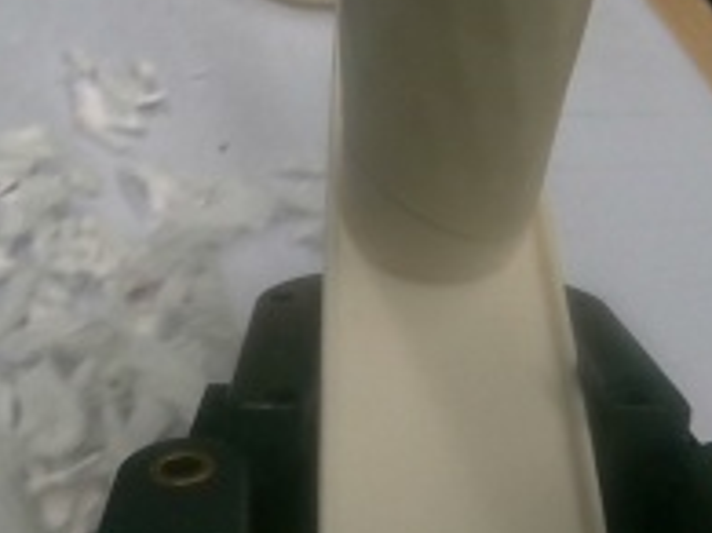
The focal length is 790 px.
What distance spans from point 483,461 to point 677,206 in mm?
289

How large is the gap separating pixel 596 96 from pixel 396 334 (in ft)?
0.99

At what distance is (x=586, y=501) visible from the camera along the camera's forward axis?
0.07m

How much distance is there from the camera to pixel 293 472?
7.9cm

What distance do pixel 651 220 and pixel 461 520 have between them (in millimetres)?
276

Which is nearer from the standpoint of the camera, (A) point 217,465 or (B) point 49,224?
(A) point 217,465

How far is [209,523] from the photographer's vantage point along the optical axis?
6.3 cm

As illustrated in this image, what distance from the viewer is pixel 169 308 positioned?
0.22 meters

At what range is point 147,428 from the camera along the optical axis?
0.638 feet

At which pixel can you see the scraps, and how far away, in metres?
(27,337), 0.196 metres

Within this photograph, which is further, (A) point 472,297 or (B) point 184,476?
(A) point 472,297

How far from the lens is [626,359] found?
0.289 ft

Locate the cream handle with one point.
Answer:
(465,158)

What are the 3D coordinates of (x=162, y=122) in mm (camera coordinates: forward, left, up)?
(256, 61, 45)

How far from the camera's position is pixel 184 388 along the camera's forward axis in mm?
204

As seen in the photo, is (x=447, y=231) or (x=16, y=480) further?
(x=16, y=480)

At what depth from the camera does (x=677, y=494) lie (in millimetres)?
71

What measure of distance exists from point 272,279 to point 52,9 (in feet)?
0.39

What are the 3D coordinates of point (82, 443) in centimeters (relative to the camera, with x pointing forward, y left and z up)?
(18.6, 6.5, -4.2)
